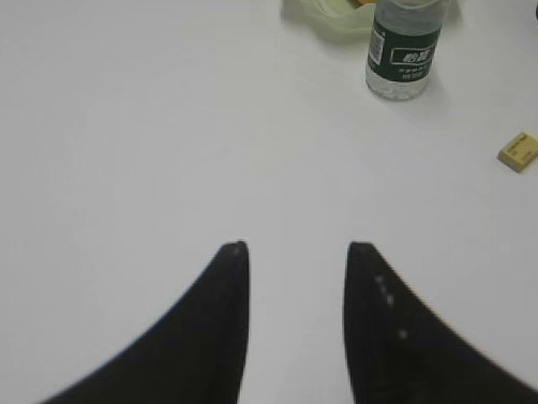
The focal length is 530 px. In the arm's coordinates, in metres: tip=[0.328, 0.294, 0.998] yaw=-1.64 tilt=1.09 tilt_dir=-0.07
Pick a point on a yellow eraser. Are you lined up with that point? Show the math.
Yellow eraser: pixel (523, 148)
Going straight down, the gripper lands: below the image
Error right in the image ≈ 0.195 m
Error up in the image ≈ 0.234 m
Image right, in the arm's axes = (cos(yaw), sin(yaw)) = (cos(-1.64), sin(-1.64)) = (-0.069, -0.998)
Image up, in the arm's axes = (-sin(yaw), cos(yaw)) = (0.998, -0.069)
Move = error right * image right + error up * image up = 0.195 * (-0.069, -0.998) + 0.234 * (0.998, -0.069) = (0.220, -0.211) m
Target = tip + move = (0.328, 0.294) + (0.220, -0.211) = (0.548, 0.083) m
Distance to move = sqrt(0.220^2 + (-0.211)^2) = 0.305 m
Lined up (within 0.02 m)? 0.305 >= 0.02, so no
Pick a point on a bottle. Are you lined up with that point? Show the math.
Bottle: pixel (414, 0)
Going straight down, the gripper lands: below the image
Error right in the image ≈ 0.099 m
Error up in the image ≈ 0.307 m
Image right, in the arm's axes = (cos(yaw), sin(yaw)) = (cos(-1.64), sin(-1.64)) = (-0.069, -0.998)
Image up, in the arm's axes = (-sin(yaw), cos(yaw)) = (0.998, -0.069)
Move = error right * image right + error up * image up = 0.099 * (-0.069, -0.998) + 0.307 * (0.998, -0.069) = (0.300, -0.120) m
Target = tip + move = (0.328, 0.294) + (0.300, -0.120) = (0.628, 0.174) m
Distance to move = sqrt(0.300^2 + (-0.120)^2) = 0.323 m
Lined up (within 0.02 m)? 0.323 >= 0.02, so no
